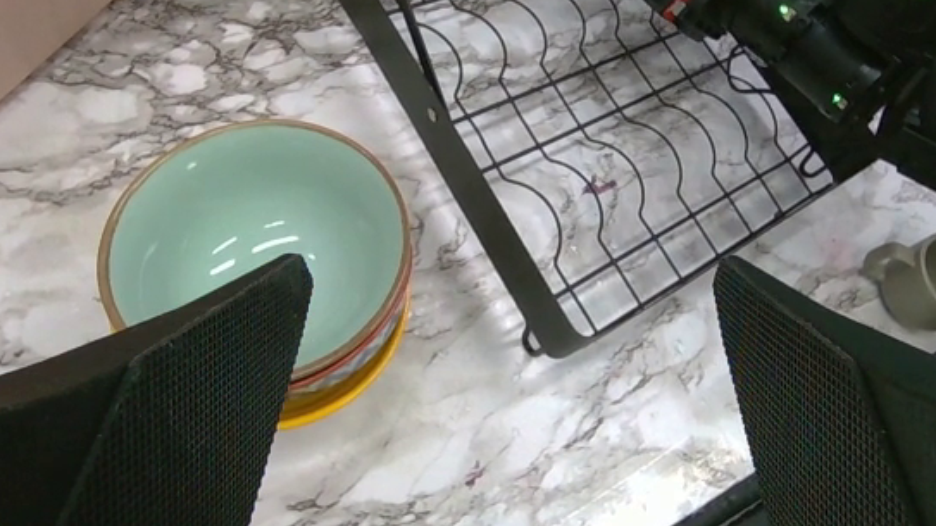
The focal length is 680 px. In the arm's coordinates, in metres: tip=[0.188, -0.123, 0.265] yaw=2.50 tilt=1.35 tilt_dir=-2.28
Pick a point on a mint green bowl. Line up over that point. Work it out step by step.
Mint green bowl: at (243, 195)
Where the gripper would land: (395, 423)
Error right in the image ~ -0.084 m
Error up in the image ~ 0.081 m
Image right, in the arm's axes = (cos(yaw), sin(yaw)) = (cos(2.50), sin(2.50)) = (-0.801, 0.598)
Image up, in the arm's axes = (-sin(yaw), cos(yaw)) = (-0.598, -0.801)
Move = error right * image right + error up * image up = -0.084 * (-0.801, 0.598) + 0.081 * (-0.598, -0.801) = (0.019, -0.115) m
New position = tip + move = (0.188, -0.123) + (0.019, -0.115) = (0.207, -0.238) m
Distance to move = sqrt(0.019**2 + (-0.115)**2) = 0.117 m
Already lined up (within 0.02 m)? 0.117 >= 0.02, so no
